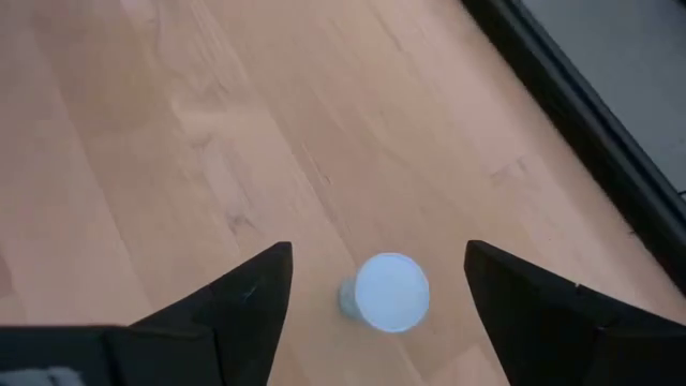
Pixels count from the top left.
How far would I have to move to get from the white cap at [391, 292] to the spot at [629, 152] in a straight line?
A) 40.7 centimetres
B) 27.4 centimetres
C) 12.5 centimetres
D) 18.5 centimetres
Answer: D)
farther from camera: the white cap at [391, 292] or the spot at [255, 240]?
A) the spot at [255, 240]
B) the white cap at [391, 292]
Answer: A)
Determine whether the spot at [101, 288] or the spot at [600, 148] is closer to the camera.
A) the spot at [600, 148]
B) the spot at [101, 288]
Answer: B)
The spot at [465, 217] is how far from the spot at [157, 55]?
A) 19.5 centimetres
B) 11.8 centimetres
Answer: A)
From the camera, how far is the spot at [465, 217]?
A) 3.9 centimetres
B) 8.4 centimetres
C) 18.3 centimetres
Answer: C)
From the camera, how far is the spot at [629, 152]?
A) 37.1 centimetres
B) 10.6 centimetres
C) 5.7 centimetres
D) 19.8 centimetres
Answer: D)
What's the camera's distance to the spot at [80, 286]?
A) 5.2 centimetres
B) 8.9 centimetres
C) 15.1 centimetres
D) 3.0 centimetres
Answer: C)
